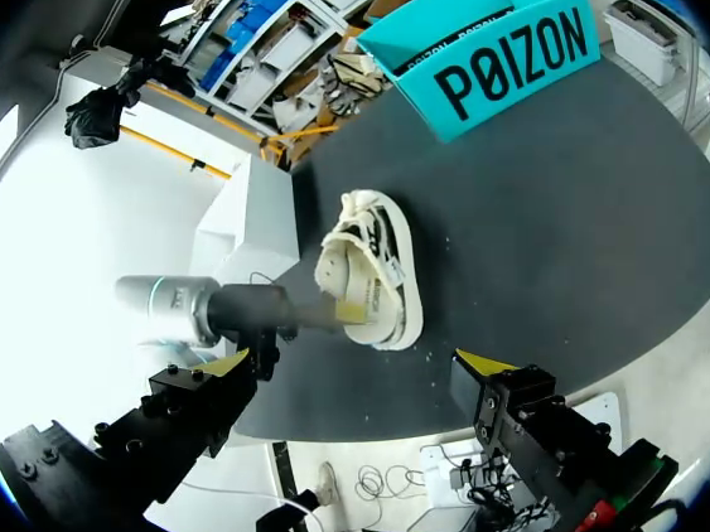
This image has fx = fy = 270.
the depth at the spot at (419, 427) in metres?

0.31 m

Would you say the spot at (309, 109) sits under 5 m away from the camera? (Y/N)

Y

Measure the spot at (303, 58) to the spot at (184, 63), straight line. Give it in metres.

1.23 m

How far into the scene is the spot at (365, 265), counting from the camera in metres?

0.34 m

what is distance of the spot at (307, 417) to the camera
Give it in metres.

0.44 m

